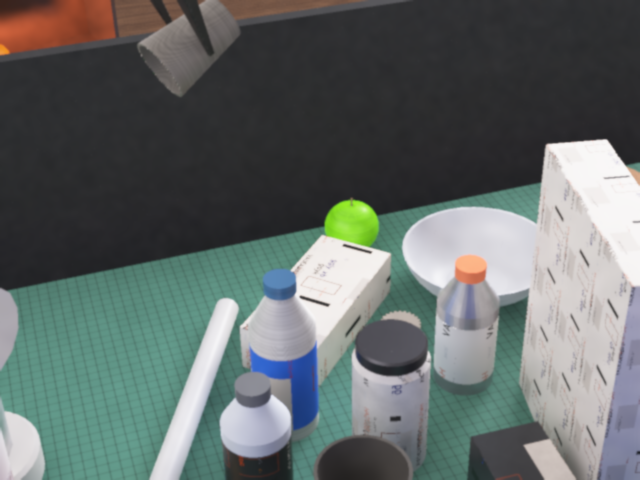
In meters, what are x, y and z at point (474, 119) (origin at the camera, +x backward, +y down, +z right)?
(-1.454, -0.164, 0.210)

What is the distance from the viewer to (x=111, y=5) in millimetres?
2210

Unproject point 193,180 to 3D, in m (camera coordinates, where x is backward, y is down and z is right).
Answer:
(-1.365, -0.076, -0.161)

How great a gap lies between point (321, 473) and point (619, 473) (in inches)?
9.50

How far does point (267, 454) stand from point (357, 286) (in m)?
0.284

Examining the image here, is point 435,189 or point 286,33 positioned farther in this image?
point 435,189

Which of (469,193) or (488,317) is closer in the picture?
(488,317)

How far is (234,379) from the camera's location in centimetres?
109.5

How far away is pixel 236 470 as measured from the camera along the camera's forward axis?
910 millimetres

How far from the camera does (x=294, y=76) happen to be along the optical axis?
1.330 meters

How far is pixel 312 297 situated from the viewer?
1119 mm

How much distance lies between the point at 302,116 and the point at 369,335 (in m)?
0.500

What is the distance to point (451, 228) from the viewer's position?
1262 mm

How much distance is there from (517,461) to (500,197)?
1.761ft

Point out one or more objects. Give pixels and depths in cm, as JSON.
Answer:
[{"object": "cup", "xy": [188, 47], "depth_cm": 110.6}, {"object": "bowl", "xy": [473, 237], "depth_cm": 126.3}]

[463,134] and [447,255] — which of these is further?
[463,134]

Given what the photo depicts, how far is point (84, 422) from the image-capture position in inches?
41.27

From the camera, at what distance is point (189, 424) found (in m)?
1.011
